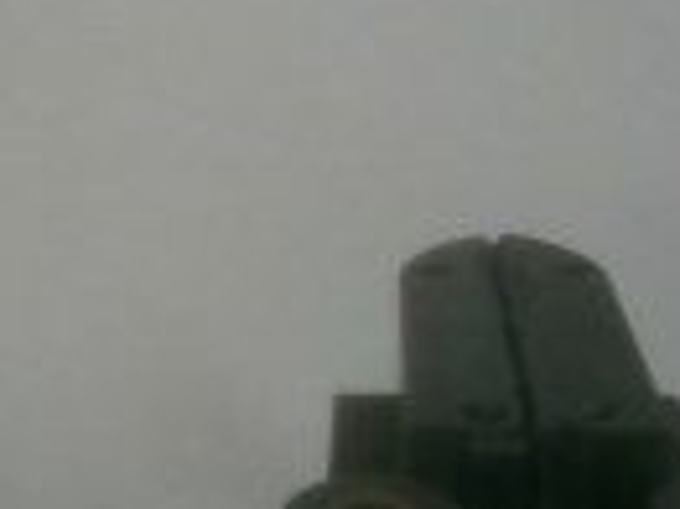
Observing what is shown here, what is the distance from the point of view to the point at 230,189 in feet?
0.60

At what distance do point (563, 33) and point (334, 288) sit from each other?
2.29 inches

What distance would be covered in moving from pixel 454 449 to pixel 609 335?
1.9cm

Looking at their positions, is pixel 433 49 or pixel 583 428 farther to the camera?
pixel 433 49

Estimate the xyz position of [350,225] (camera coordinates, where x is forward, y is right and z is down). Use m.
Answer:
(0.182, 0.002, -0.005)

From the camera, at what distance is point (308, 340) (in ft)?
0.58

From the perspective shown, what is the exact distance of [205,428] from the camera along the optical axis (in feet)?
0.57

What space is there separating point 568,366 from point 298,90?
11.1cm

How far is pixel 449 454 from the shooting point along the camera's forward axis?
0.08 meters

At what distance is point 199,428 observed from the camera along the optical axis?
0.572 ft

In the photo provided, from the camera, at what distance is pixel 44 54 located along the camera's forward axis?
0.628 feet

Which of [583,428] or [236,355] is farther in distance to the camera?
[236,355]

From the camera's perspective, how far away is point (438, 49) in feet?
0.62

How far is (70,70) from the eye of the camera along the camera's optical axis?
0.625ft

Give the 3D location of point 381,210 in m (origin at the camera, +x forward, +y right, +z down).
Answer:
(0.182, 0.007, -0.007)

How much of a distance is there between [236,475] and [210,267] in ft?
0.11

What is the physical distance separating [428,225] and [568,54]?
38mm

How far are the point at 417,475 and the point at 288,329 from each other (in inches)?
3.90

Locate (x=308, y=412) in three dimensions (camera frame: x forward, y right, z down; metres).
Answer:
(0.174, -0.005, 0.024)

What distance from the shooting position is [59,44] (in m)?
0.19
